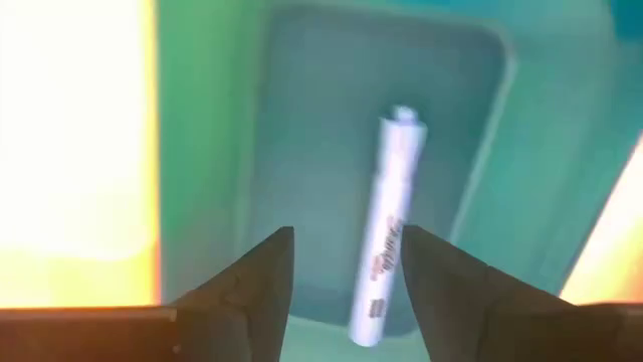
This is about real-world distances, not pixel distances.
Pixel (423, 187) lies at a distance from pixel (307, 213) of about 0.06 meters.
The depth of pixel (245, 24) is 0.13 meters.
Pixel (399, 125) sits 0.13 meters from the camera.
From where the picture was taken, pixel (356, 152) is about 0.15 meters away.
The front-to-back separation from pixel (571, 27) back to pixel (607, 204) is 0.02 meters.
